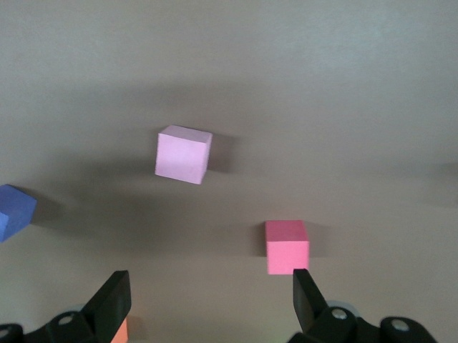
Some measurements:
Query: If the bluish-purple block at (x=14, y=212) slid steadily leftward across the picture while the pink block at (x=184, y=153) stayed put, would their side-to-side gap shrink at first?
Result: No.
Query: Numbering them 1 and 2 from the left in this photo, which gets number 1, the pink block at (x=184, y=153) or the bluish-purple block at (x=14, y=212)?
Result: The bluish-purple block.
